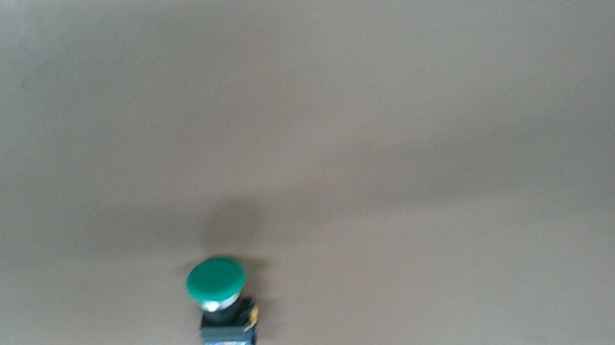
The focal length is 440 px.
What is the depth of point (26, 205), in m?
0.288
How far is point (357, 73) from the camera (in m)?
0.224
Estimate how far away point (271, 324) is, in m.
0.328
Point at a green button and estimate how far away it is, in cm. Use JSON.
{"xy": [217, 279], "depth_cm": 28.2}
